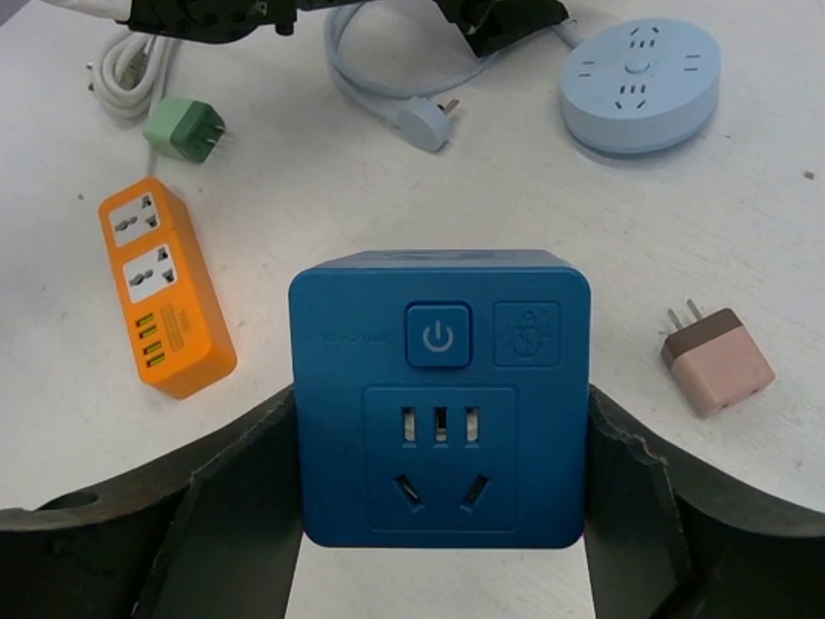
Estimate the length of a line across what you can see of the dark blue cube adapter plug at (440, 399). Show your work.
Actual size ≈ 5.7 cm
Endpoints: (296, 399), (587, 399)
Apparent size = 587 - 296 = 291 px
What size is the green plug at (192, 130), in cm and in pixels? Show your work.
Actual size ≈ 5.2 cm
Endpoints: (148, 120), (218, 136)
Apparent size = sqrt((218 - 148)^2 + (136 - 120)^2) = 72 px
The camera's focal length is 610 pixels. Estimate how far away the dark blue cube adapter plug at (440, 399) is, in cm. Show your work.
Depth = focal length * actual size / apparent size = 610 * 5.7 / 291 = 11.9 cm
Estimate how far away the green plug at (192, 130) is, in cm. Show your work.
Depth = focal length * actual size / apparent size = 610 * 5.2 / 72 = 44.1 cm
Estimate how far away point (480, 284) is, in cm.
11.5
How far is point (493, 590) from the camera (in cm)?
31.2
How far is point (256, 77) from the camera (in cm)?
49.4
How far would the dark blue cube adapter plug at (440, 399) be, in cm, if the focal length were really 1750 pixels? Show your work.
Depth = focal length * actual size / apparent size = 1750 * 5.7 / 291 = 34.3 cm
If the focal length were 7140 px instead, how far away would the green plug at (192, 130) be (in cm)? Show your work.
Depth = focal length * actual size / apparent size = 7140 * 5.2 / 72 = 515.7 cm
